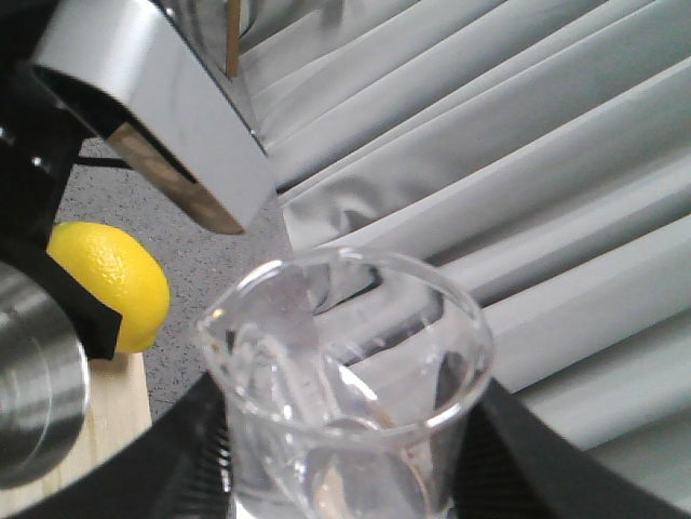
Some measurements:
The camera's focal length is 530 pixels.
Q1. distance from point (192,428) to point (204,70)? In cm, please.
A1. About 8.0 cm apart.

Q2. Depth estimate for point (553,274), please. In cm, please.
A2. Somewhere near 60.0 cm.

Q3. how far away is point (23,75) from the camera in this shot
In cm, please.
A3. Roughly 13.6 cm.

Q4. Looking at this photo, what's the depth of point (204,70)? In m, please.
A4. The camera is 0.123 m from point (204,70).

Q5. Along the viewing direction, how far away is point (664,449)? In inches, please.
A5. I'd say 20.0 in.

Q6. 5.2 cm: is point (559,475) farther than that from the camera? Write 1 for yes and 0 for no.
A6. 1

